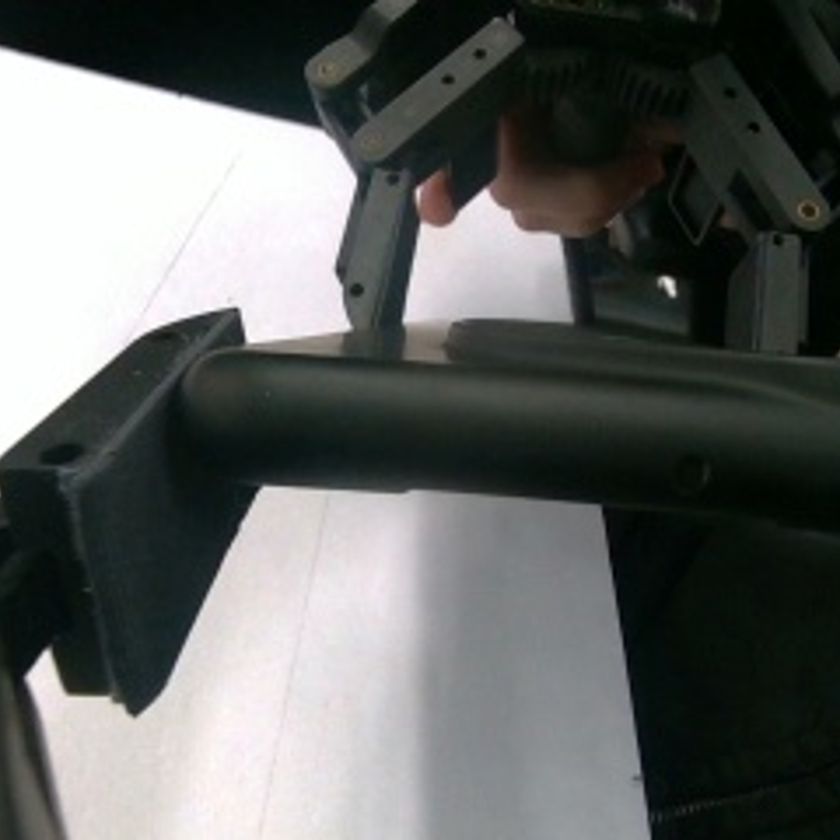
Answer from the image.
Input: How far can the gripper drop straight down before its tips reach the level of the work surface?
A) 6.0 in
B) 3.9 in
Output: A)
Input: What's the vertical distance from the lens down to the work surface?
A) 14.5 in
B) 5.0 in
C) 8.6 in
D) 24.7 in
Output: C)
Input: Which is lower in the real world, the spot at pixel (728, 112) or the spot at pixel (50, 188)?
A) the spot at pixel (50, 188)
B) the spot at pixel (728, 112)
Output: A)
